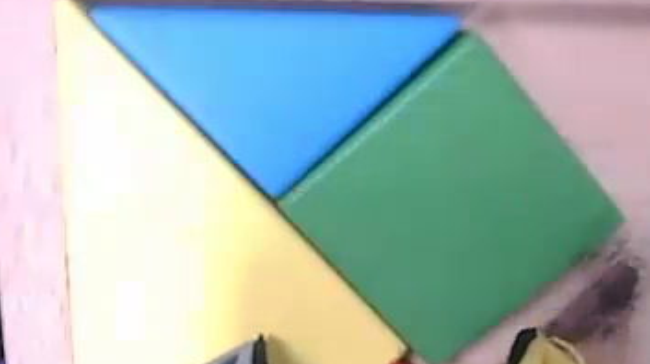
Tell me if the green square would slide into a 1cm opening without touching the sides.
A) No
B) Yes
A
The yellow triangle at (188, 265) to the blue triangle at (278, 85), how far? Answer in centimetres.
2.9cm.
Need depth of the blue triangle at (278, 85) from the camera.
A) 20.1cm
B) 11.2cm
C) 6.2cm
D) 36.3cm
B
